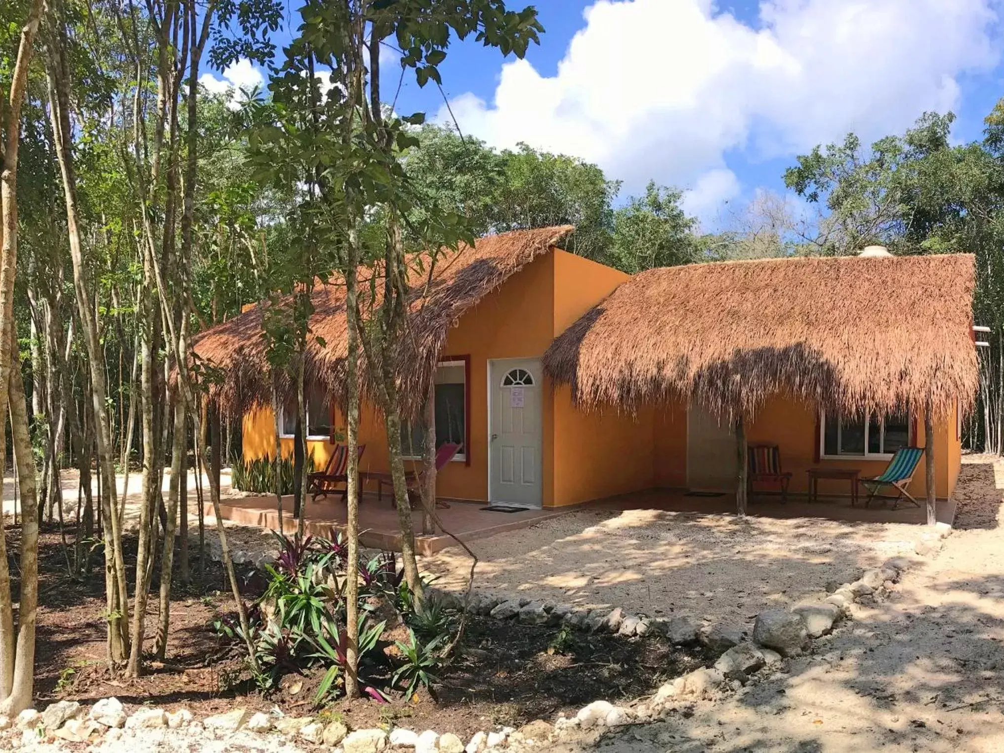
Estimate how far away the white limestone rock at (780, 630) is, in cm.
410.9
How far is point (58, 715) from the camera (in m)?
3.19
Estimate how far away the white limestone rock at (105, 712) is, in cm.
324.4
